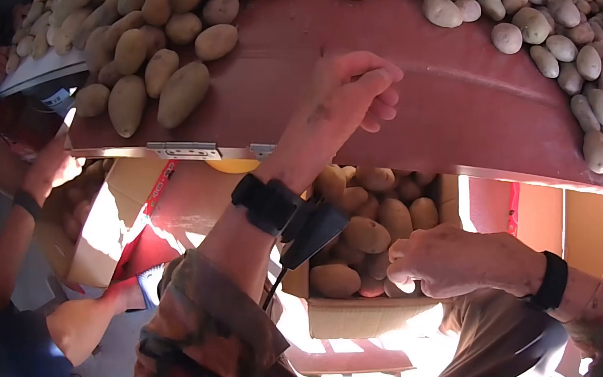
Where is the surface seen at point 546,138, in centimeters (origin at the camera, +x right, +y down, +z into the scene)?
(37.8, -9.0, 37.4)

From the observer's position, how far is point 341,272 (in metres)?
0.482

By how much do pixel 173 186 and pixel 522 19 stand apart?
865 millimetres

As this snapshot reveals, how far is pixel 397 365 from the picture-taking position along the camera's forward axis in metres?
0.639

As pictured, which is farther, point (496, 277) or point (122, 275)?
point (122, 275)

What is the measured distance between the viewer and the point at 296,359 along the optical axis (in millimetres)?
663

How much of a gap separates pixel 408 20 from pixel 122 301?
0.814m

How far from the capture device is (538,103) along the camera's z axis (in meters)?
0.397

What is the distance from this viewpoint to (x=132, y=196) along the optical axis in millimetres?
586

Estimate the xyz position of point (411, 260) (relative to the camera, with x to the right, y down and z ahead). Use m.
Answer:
(0.106, 0.071, 0.284)

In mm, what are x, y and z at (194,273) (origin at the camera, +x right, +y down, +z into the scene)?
(-81, 58, 211)

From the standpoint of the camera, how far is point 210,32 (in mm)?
374

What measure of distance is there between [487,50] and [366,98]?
1.147ft

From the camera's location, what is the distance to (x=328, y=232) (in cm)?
25.4

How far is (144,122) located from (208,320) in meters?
0.282

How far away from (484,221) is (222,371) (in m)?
0.753

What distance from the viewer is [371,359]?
0.651 meters

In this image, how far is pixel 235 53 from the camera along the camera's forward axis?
0.423 meters

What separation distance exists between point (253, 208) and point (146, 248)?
63.9cm
